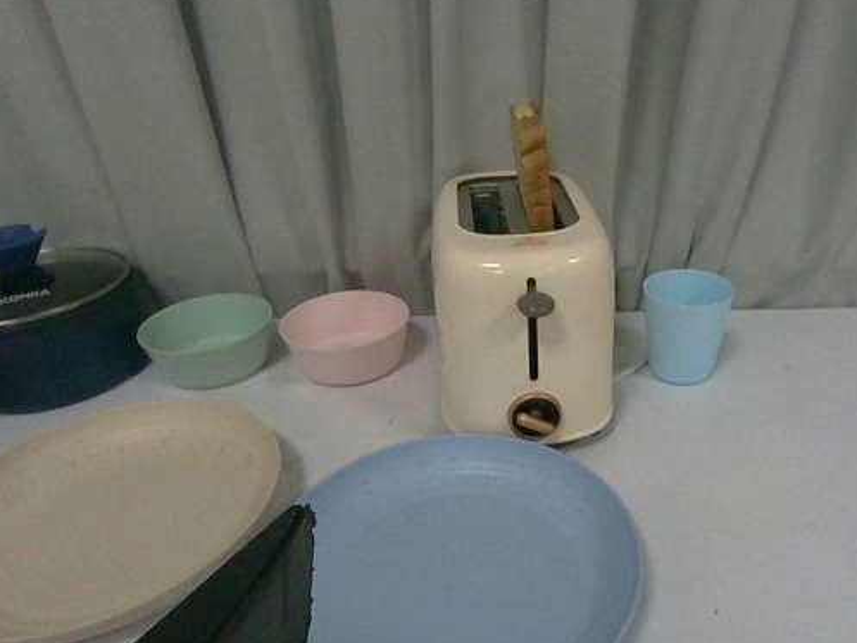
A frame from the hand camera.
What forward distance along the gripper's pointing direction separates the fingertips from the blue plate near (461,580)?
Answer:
21.6 centimetres.
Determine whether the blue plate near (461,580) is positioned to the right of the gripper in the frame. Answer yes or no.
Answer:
No.
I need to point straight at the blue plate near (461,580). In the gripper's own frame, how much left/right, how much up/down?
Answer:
3.9 centimetres to the left, then 25.7 centimetres down.
